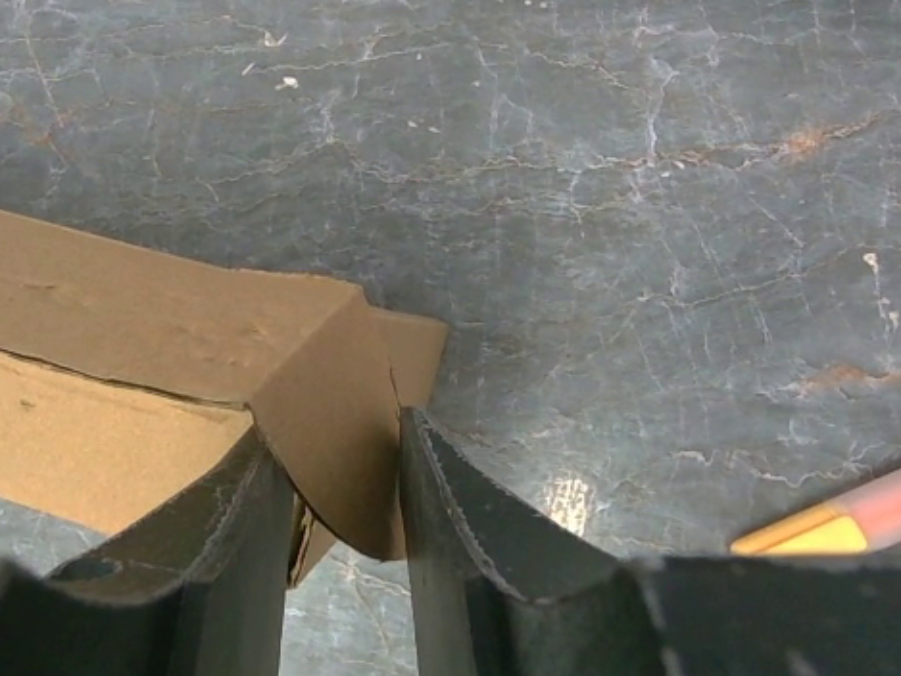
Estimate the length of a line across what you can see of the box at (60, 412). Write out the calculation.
True span ≈ 6.4 cm
Endpoints: (39, 507), (99, 239)
Span in the image = √((99 - 39)² + (507 - 239)²) = 275 px
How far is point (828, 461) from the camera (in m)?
0.301
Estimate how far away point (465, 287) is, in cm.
33.7
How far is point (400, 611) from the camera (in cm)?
32.6
